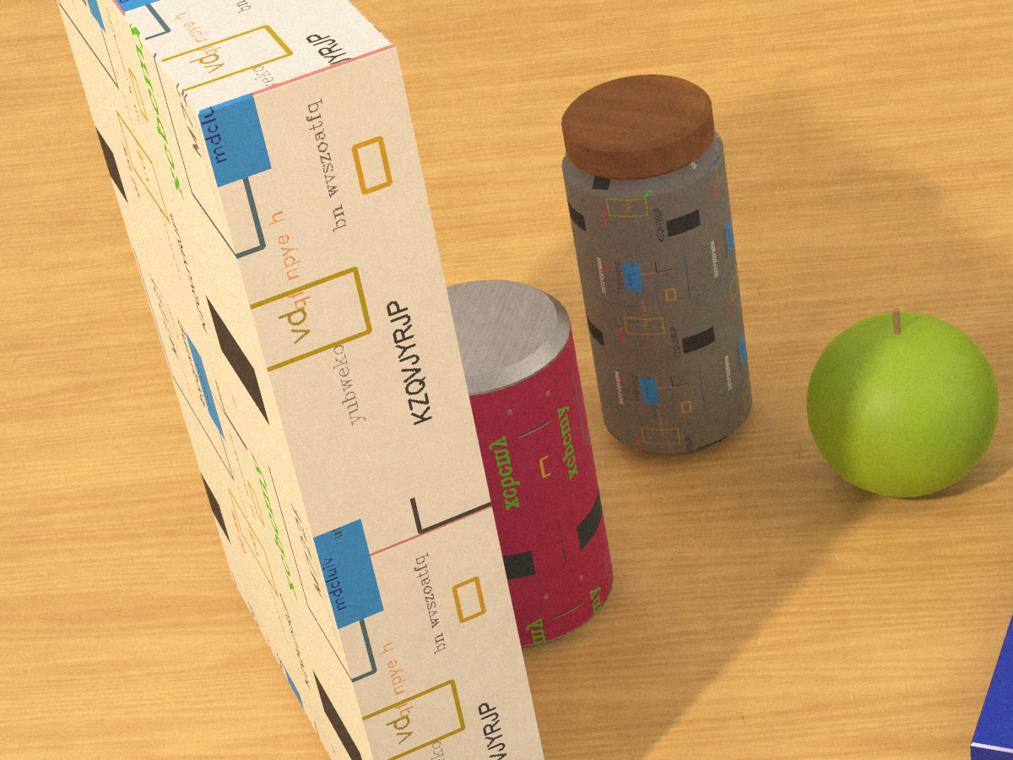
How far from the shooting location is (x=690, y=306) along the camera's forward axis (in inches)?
32.16

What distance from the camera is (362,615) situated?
62.4 centimetres

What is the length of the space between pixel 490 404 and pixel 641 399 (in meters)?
0.138

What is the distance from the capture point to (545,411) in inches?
28.72

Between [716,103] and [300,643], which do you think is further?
[716,103]

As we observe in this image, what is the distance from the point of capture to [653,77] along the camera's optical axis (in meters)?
0.818

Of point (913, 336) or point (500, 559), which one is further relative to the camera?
point (913, 336)

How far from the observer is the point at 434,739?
0.659 meters

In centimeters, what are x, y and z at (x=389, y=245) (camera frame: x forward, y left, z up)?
(56.6, 3.1, 3.5)

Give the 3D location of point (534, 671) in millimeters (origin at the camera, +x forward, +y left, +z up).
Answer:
(775, -10, -104)

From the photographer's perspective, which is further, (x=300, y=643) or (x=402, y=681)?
(x=300, y=643)

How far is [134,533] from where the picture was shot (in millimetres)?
878

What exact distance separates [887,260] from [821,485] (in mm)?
157

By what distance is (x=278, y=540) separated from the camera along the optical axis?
26.47 inches

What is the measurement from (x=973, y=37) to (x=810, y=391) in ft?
1.203

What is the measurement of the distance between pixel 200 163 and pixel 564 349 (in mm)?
210

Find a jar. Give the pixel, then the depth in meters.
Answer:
[657, 263], 0.804 meters

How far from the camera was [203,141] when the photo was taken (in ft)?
1.744
